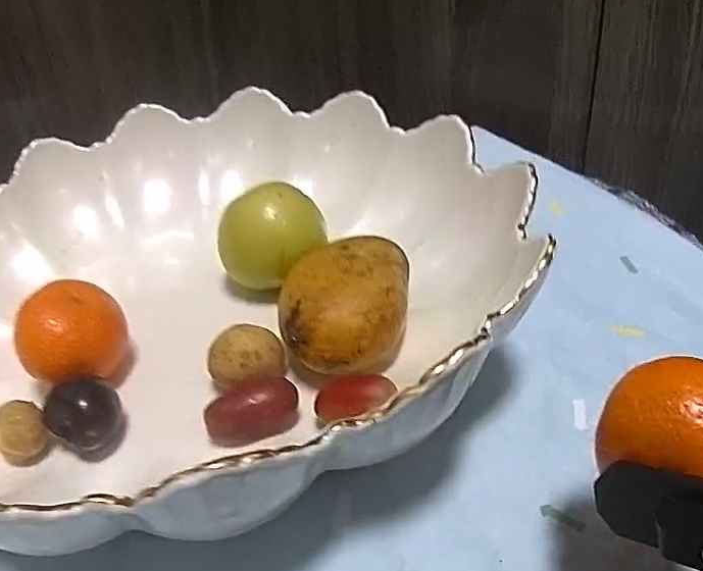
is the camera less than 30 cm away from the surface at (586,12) no
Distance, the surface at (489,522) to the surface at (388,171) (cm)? Best guess: 18.5 cm.
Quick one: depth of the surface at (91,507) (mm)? Somewhere near 123 mm.
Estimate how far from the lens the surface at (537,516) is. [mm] About 181 mm from the camera.
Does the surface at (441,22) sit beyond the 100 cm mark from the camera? no
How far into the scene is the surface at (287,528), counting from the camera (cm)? Estimated at 18.3 cm.
